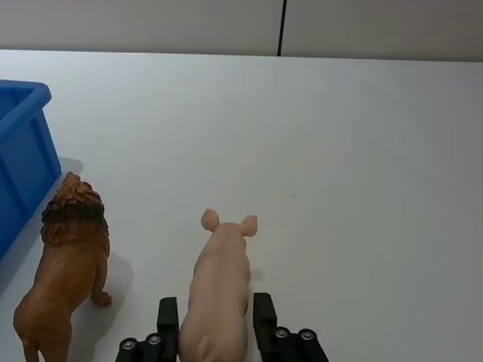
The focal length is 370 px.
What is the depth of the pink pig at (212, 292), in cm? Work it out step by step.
Actual size ≈ 2.8 cm
Opposite edges: (189, 289), (249, 298)
Size in the image = √((249 − 189)² + (298 − 289)²) = 61 px
Distance from the camera = focal length × actual size ÷ size in the image = 370 × 2.8 ÷ 61 = 17.0 cm
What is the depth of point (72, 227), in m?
0.178
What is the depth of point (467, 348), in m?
0.191
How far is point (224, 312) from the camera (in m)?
0.157
